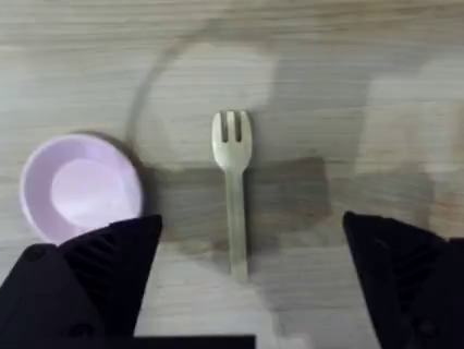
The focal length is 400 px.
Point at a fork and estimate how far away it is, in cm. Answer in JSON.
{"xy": [233, 143], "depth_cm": 25.2}
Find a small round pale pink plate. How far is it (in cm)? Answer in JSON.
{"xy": [81, 181], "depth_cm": 25.5}
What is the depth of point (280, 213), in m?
0.261
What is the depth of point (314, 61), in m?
0.242
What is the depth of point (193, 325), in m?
0.279
